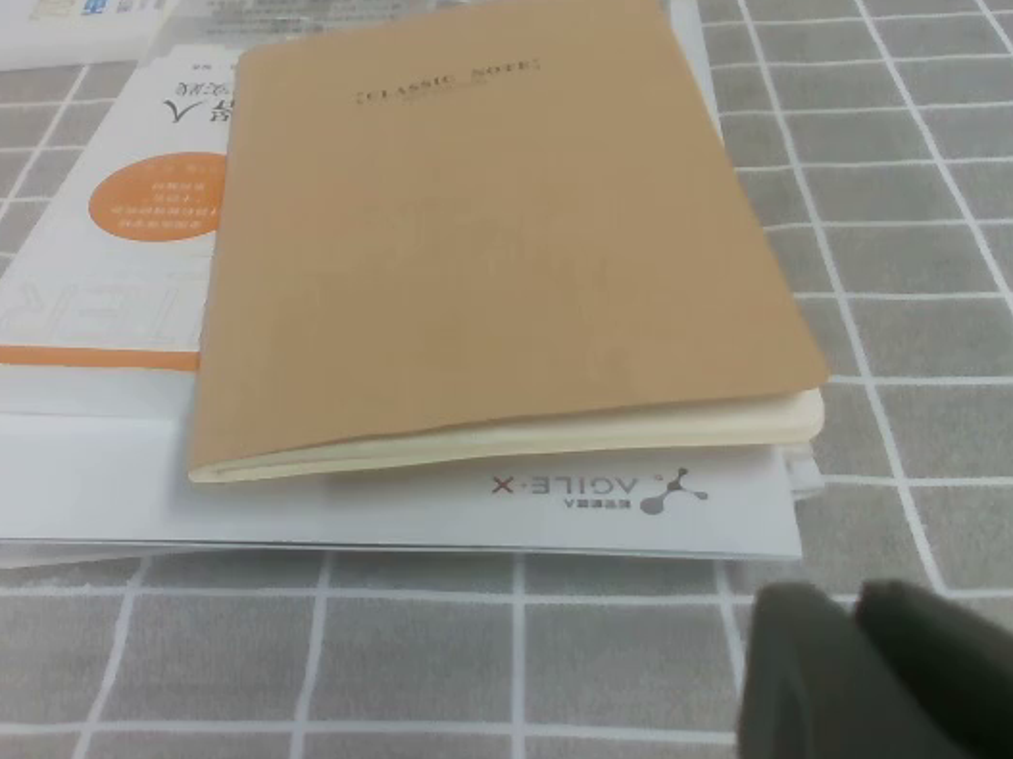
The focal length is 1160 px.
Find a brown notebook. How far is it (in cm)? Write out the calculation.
Pixel: (487, 214)
Endpoints: (217, 244), (750, 210)
Size in pixels = √((750 - 217)² + (244 - 210)²) = 534 px
Actual size ≈ 14.0 cm
Depth = focal length · actual size / size in pixels = 1160 · 14.0 / 534 = 30.4 cm
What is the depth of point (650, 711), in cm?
24.8
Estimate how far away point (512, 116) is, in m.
0.34
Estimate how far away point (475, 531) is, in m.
0.27
